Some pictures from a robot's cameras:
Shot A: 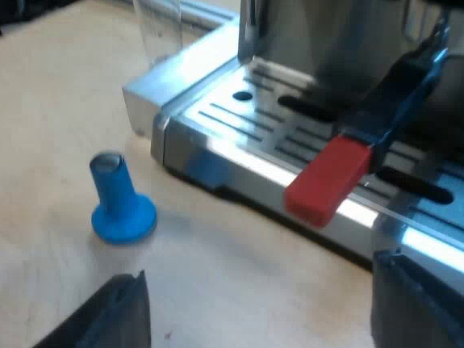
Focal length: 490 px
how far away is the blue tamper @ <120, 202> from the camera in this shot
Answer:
About 37.0 cm
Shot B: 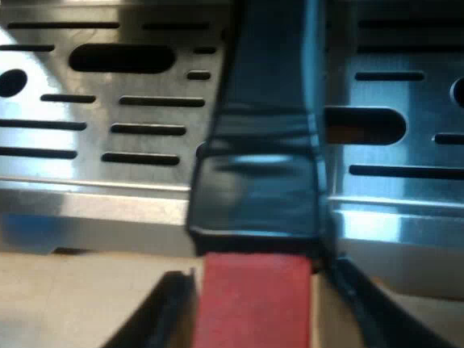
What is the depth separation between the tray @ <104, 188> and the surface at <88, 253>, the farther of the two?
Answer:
About 4.9 cm
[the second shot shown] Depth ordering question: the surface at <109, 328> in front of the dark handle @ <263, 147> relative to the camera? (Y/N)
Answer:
N
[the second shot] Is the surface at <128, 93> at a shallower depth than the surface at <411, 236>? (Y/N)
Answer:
N
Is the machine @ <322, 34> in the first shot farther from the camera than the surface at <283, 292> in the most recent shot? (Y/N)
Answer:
Y
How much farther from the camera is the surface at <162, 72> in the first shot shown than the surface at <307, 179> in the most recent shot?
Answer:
38.9 cm
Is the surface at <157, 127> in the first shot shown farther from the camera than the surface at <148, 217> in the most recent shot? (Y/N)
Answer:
Y
